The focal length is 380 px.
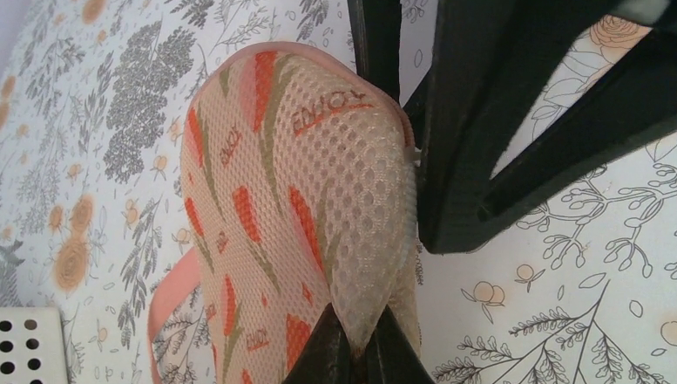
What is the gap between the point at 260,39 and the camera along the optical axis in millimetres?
281

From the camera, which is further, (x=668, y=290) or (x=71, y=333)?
(x=71, y=333)

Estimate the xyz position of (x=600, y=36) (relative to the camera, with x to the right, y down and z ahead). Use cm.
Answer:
(12.6, -7.5, 17.4)

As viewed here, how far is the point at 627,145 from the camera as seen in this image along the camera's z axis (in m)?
0.071

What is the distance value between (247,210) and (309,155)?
2.10 inches

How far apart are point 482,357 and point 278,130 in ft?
0.449

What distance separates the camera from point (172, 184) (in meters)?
0.287

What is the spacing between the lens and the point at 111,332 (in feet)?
0.917

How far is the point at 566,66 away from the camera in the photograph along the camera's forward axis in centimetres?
17.8

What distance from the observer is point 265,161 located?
0.375 ft

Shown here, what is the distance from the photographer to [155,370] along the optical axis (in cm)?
25.2

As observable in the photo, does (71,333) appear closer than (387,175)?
No

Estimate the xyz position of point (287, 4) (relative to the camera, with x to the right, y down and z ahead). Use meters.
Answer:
(-0.038, -0.138, 0.277)

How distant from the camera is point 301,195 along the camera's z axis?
95 millimetres

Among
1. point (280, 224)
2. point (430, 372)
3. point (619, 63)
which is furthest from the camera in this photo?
point (430, 372)

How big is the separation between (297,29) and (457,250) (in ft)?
0.730

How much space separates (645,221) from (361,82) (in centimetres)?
14.0

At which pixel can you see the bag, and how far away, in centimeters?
[285, 197], 10.5 centimeters
